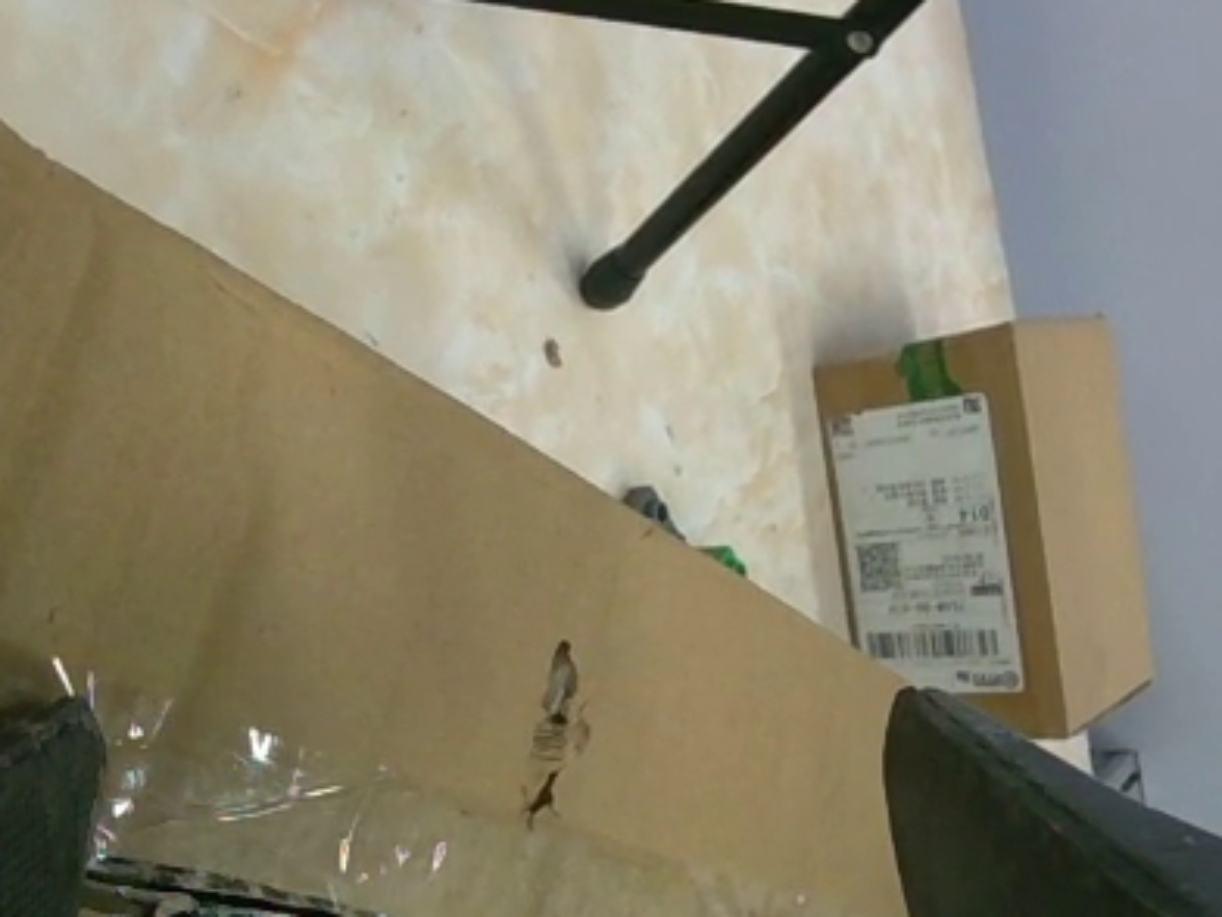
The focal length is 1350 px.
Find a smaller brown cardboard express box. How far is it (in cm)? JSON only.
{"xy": [974, 425], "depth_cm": 57.6}
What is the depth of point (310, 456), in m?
0.164
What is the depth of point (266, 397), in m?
0.160
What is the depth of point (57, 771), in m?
0.133
